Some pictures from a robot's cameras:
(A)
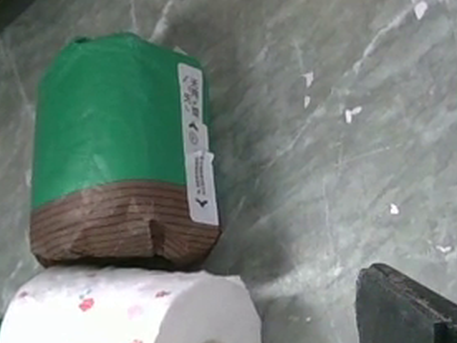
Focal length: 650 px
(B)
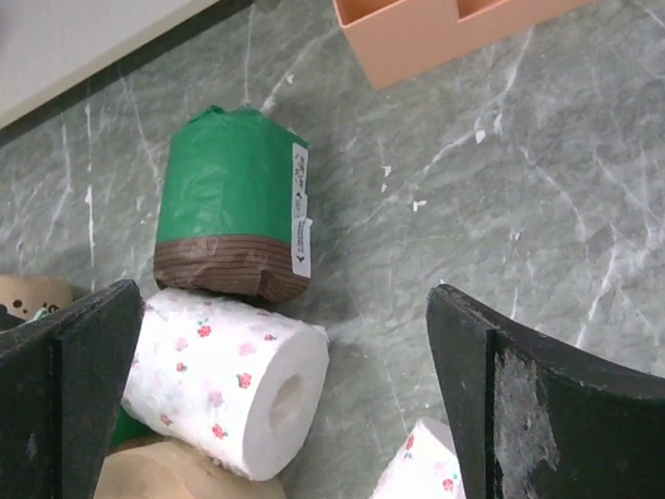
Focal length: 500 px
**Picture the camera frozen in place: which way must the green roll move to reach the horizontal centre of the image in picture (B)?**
Right.

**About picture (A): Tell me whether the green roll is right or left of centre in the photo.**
Left.

